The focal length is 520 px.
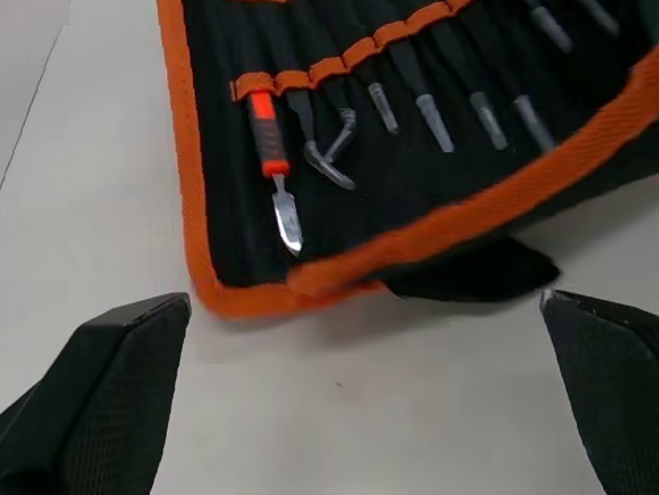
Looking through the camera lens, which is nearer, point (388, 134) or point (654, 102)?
point (654, 102)

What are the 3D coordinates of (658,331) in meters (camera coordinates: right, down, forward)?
(0.046, 0.012, 0.073)

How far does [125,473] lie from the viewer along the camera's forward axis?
71mm

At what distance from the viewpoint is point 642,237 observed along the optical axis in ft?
0.450

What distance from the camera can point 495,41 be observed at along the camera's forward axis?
192mm

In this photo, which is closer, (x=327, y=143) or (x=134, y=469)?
(x=134, y=469)

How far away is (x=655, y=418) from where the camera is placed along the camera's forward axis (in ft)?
0.228

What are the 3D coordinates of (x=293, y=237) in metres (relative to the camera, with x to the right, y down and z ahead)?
(-0.012, -0.003, 0.178)

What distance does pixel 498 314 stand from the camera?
0.457ft

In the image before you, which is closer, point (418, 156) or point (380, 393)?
point (380, 393)

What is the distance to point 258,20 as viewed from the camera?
0.237 meters

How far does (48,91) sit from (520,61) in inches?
9.75

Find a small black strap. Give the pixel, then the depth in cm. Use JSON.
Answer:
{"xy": [469, 273], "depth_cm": 14.9}

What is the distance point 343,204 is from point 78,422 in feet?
0.433

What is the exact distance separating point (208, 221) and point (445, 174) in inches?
3.25

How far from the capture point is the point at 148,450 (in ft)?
0.260

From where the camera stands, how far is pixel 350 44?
0.217 meters

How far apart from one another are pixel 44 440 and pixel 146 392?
0.022 m
